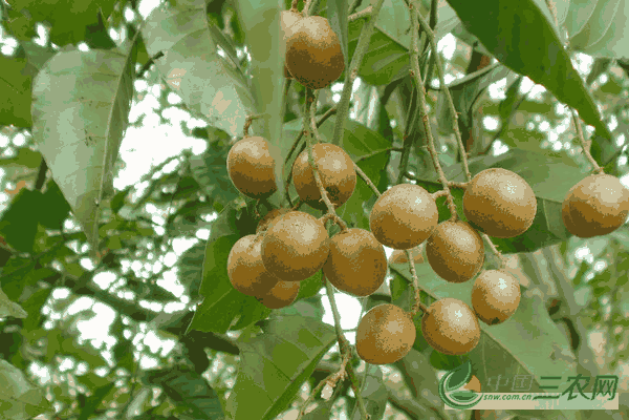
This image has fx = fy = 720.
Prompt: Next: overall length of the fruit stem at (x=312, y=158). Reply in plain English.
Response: Maybe 1.7 inches.

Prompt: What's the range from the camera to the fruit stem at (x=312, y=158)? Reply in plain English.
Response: Depth: 8.5 inches.

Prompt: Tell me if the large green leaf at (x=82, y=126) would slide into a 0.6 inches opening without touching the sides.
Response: Nope

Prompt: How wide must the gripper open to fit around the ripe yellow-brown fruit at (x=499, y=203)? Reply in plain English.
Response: Maybe 0.9 inches.

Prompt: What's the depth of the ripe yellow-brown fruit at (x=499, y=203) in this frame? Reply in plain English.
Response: Estimated at 9.5 inches.

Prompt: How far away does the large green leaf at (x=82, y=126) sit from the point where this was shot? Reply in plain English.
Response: Around 10.1 inches.

